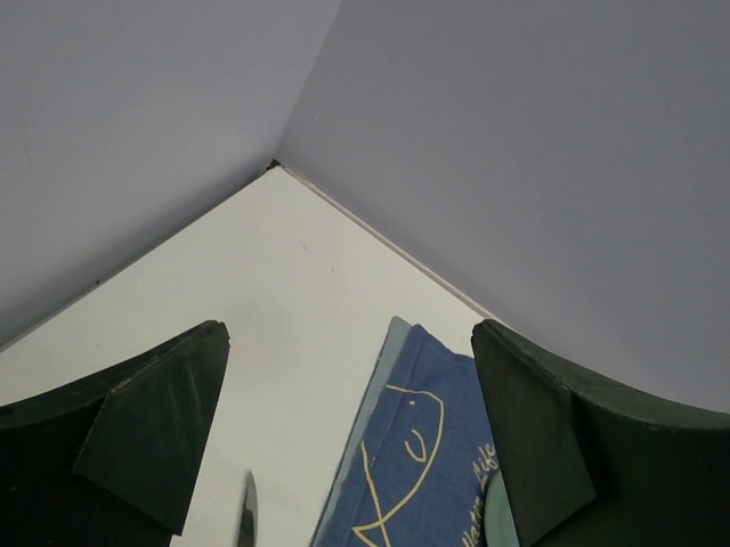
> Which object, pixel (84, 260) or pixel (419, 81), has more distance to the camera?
pixel (419, 81)
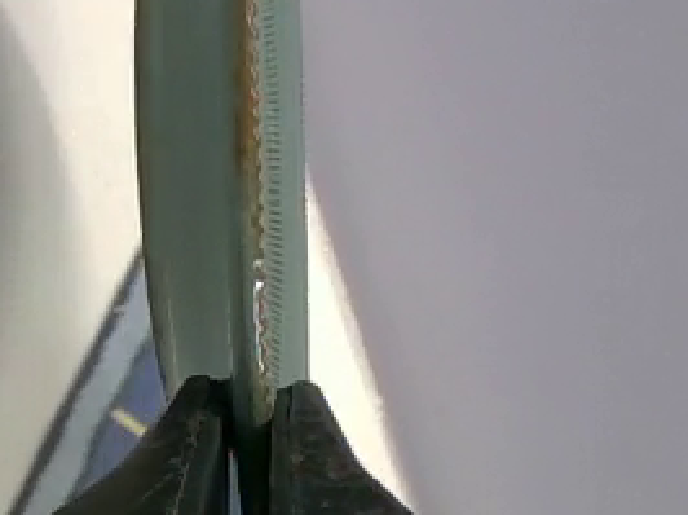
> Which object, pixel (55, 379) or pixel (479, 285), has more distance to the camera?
pixel (479, 285)
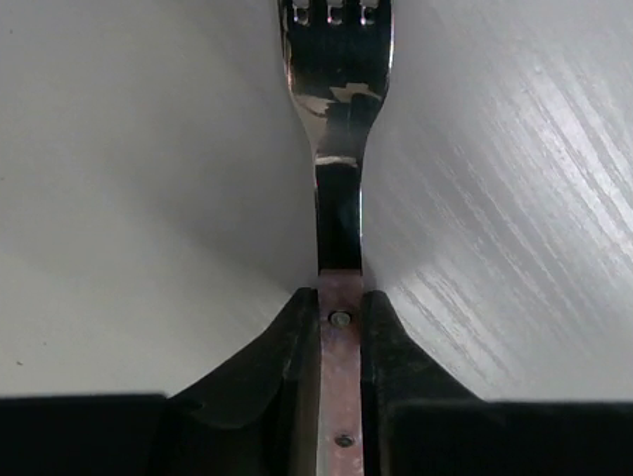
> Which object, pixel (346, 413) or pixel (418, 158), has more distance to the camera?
pixel (346, 413)
